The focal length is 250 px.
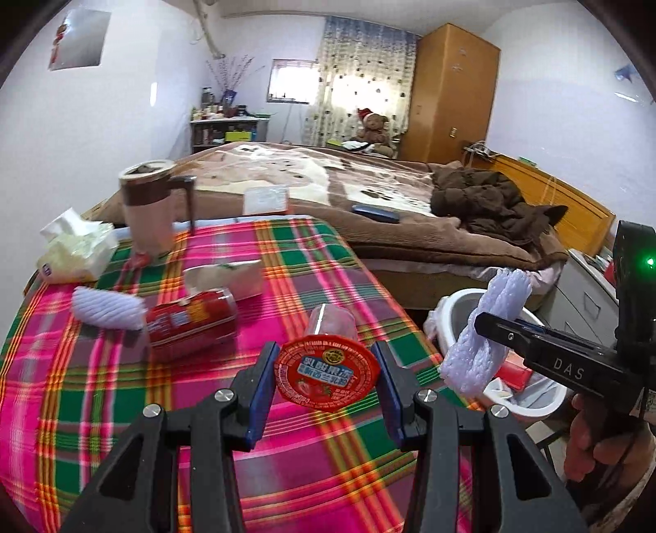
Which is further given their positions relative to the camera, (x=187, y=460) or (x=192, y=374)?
(x=192, y=374)

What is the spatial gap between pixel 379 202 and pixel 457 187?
0.363 meters

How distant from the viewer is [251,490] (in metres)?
0.126

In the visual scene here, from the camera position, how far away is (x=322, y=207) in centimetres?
69.3

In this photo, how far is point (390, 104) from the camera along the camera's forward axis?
206.1 centimetres

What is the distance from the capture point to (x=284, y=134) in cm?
229.5

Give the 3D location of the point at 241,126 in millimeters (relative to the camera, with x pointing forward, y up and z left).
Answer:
(2008, 1521, 804)

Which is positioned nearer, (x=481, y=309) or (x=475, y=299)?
(x=481, y=309)

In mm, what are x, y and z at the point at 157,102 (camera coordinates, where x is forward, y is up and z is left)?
(1199, 1353, 1246)

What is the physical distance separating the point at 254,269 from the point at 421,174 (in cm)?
163.5

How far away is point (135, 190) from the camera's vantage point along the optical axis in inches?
9.58

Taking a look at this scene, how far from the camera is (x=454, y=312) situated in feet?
1.132

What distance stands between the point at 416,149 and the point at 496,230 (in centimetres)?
156.1

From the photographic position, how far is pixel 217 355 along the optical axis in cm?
21.6

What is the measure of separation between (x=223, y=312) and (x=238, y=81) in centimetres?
281.9

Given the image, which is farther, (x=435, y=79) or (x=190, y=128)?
(x=190, y=128)

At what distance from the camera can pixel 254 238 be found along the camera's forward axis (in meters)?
0.391
